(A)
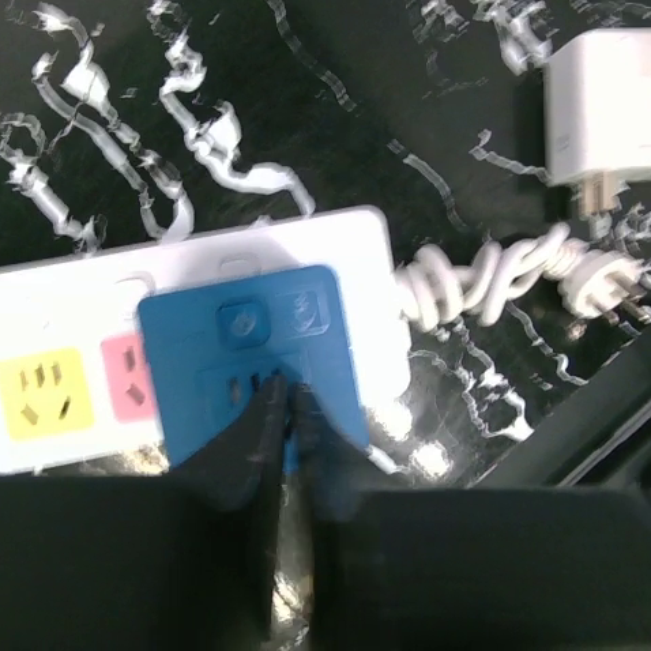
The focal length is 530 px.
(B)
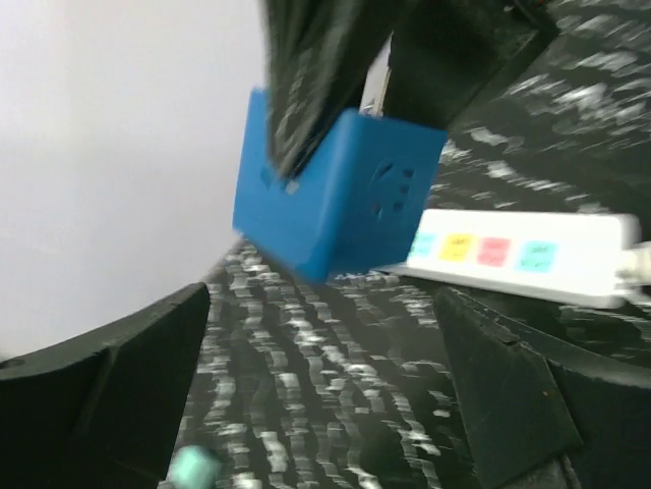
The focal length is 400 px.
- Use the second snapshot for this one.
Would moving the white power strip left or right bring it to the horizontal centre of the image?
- left
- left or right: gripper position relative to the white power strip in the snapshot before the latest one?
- right
